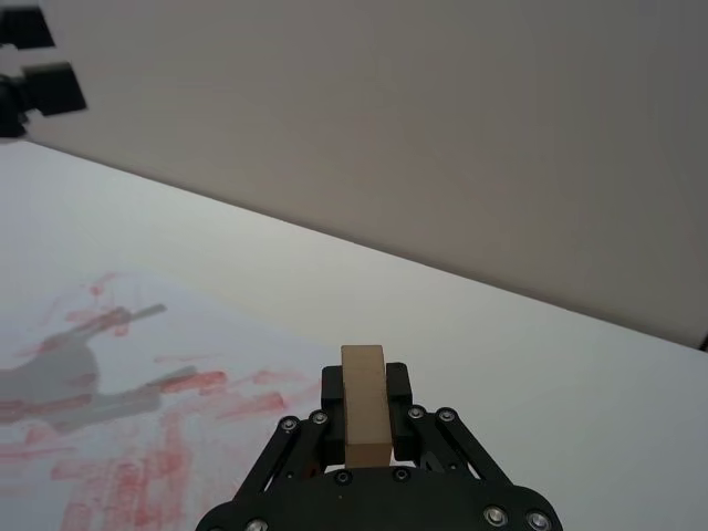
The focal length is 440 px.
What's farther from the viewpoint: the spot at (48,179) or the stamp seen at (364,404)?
The spot at (48,179)
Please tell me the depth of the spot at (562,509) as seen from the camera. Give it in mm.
About 232 mm
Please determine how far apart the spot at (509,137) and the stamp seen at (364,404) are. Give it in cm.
About 28.5 cm
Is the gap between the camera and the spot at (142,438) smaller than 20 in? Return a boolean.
True
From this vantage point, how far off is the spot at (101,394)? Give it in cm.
About 28.0 cm
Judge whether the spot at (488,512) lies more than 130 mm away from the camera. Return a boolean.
False
